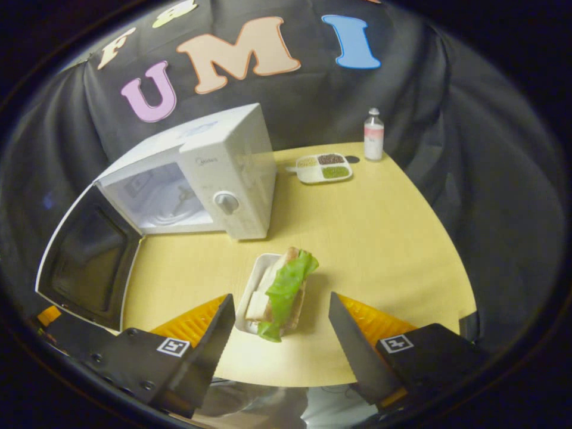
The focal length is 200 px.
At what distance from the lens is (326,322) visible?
0.822 ft

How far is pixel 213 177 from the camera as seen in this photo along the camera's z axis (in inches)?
10.96

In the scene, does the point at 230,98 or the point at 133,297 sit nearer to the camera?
the point at 133,297

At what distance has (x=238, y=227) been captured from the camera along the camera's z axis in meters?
0.37

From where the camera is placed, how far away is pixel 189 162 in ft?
0.84

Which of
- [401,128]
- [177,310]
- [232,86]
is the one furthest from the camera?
[401,128]

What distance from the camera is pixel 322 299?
28.3 centimetres

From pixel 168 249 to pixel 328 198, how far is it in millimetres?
442

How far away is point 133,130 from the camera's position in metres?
0.58

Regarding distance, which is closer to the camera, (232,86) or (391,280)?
(391,280)

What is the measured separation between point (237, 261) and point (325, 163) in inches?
15.77

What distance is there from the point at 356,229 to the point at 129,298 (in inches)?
23.67

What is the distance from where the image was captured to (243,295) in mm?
289

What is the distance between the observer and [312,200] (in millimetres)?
463

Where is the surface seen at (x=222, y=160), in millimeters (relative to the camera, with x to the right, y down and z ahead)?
(-91, -89, 256)

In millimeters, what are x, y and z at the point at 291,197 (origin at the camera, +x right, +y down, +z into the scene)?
(15, -49, 485)

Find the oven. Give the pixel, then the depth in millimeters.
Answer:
(233, 173), 273 millimeters

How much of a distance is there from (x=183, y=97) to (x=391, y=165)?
77.4cm

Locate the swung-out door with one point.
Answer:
[90,257]
